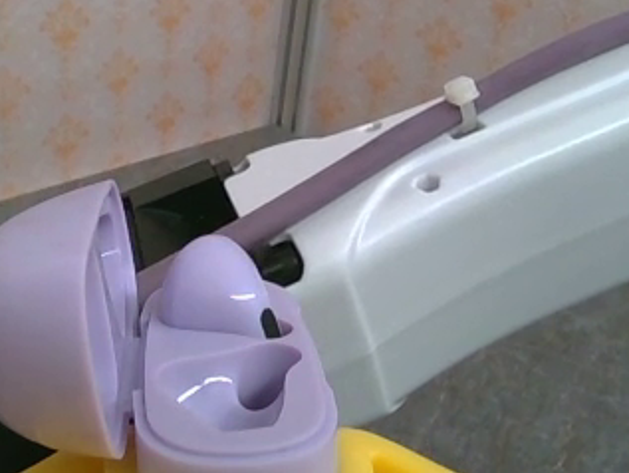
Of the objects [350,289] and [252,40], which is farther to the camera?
[252,40]

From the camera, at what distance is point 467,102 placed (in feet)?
0.618

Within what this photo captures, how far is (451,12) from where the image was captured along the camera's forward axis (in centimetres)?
88.8

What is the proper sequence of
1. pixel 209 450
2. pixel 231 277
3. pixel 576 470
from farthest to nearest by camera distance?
1. pixel 576 470
2. pixel 231 277
3. pixel 209 450

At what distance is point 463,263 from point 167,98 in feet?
2.539

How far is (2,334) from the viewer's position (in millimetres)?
68

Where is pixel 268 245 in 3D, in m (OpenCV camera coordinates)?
(-0.010, 0.002, 0.174)

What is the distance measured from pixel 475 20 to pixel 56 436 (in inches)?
34.10

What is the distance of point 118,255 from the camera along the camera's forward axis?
0.092 meters

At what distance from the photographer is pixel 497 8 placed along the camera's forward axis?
2.803 feet

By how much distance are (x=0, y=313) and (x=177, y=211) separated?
0.438 feet

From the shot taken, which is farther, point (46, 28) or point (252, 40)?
point (252, 40)

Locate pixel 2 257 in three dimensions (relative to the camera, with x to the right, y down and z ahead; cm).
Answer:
(-3.0, 0.2, 7.3)

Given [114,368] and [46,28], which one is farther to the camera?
[46,28]

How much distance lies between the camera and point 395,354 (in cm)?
18.3

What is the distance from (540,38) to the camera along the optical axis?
2.740 feet

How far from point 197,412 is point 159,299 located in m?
0.020

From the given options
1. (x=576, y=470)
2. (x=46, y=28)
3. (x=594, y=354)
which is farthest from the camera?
(x=46, y=28)

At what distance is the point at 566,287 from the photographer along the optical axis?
0.196m

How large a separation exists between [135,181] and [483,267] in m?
0.690

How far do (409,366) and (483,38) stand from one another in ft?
2.460

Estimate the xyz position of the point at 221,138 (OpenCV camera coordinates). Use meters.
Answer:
(-0.123, -0.129, 1.011)

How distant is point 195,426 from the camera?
7.2 centimetres
